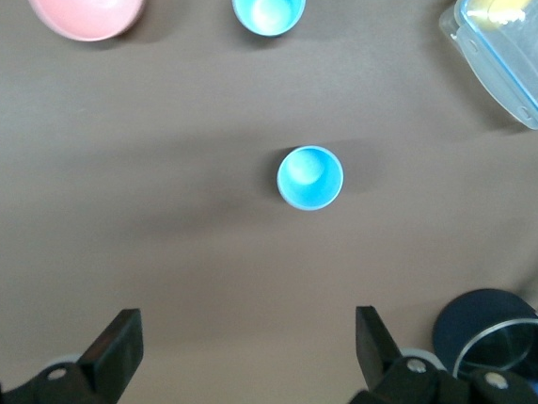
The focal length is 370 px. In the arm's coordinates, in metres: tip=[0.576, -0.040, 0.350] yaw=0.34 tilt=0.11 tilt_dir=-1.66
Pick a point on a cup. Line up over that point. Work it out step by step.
Cup: pixel (310, 173)
Where the gripper would land: (275, 167)
Gap right in the image ≈ 0.050 m
Gap up in the image ≈ -0.007 m
Image right, in the arm's axes = (cos(yaw), sin(yaw)) = (cos(0.34), sin(0.34)) = (0.943, 0.333)
Image up, in the arm's axes = (-sin(yaw), cos(yaw)) = (-0.333, 0.943)
Move = gap right × image right + gap up × image up = 0.050 × (0.943, 0.333) + (-0.007) × (-0.333, 0.943) = (0.049, 0.010) m
Target = tip + move = (0.576, -0.040) + (0.049, 0.010) = (0.625, -0.030) m
Distance to move = √(0.049² + 0.010²) = 0.050 m
Already lined up (within 0.02 m)? 0.050 ≥ 0.02, so no
